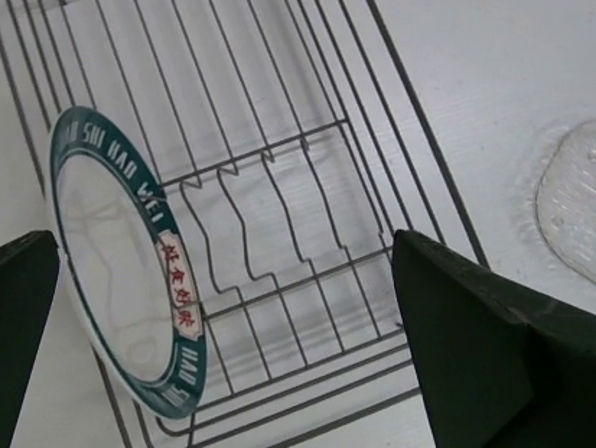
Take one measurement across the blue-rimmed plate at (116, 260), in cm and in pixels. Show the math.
True span ≈ 19.7 cm
Edges: (77, 107), (177, 419)
Apparent span = sqrt((177 - 77)^2 + (419 - 107)^2) = 328 px
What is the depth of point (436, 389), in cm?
11.7
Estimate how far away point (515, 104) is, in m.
0.49
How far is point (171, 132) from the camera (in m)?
0.48
